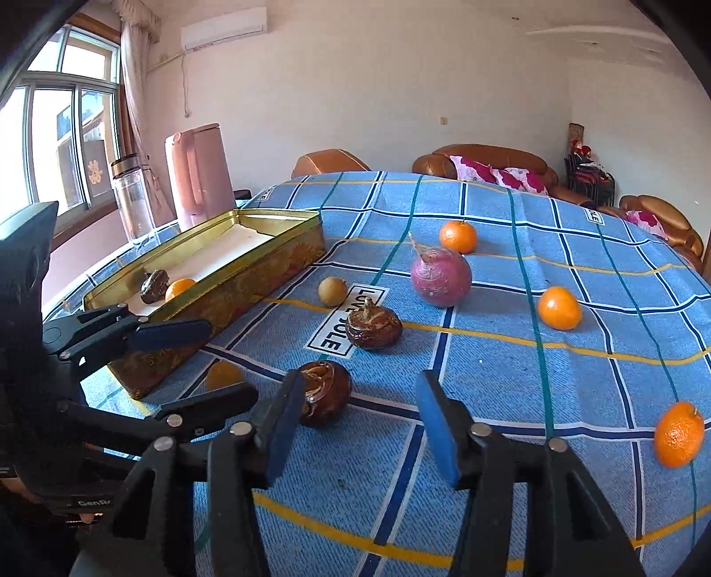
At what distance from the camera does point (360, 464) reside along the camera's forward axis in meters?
0.124

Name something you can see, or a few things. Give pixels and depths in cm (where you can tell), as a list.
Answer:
- gold tin tray (249, 266): 23.8 cm
- pink kettle (198, 173): 40.8 cm
- glass bottle (131, 200)

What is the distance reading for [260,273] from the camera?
25.2cm

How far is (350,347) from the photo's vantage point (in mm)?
199

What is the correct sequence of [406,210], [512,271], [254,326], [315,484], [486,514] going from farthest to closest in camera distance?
[406,210], [512,271], [254,326], [315,484], [486,514]

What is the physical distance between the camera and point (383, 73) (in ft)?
6.299

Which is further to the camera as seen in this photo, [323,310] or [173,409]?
[323,310]

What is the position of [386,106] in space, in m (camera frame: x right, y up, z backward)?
(0.276, 1.949, -2.137)

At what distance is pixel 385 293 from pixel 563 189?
3662mm

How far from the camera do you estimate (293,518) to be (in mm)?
98

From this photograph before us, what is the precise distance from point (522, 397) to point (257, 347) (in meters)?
0.193

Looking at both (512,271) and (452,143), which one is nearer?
(512,271)

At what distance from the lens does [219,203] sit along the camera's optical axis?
47.8 cm

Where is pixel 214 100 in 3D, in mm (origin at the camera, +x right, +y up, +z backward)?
(-1293, 1847, -1666)

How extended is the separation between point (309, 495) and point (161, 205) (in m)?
2.552

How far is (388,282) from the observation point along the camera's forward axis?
0.885 feet

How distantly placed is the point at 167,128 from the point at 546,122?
4.546 m

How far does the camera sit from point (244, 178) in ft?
7.204
